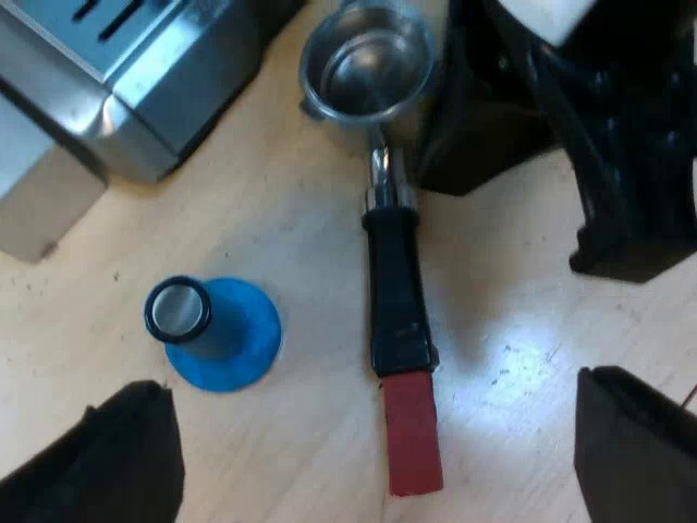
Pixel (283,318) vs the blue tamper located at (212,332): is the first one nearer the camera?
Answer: no
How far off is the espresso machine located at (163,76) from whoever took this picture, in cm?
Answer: 27.2 centimetres
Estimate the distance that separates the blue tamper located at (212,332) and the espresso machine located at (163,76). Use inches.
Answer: 4.4 inches
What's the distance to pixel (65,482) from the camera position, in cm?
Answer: 8.3 centimetres
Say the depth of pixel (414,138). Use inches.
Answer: 11.4 inches
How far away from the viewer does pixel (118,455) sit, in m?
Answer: 0.095 metres
